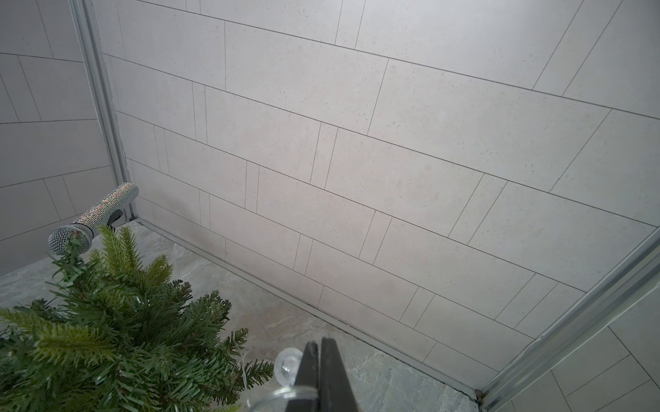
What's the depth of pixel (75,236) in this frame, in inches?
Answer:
15.2 in
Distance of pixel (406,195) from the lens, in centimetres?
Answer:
46.1 cm
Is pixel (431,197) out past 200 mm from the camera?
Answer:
yes
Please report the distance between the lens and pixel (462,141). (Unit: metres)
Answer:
0.391 m
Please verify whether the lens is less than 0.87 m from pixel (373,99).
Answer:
yes
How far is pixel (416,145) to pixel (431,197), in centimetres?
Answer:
9.8 cm
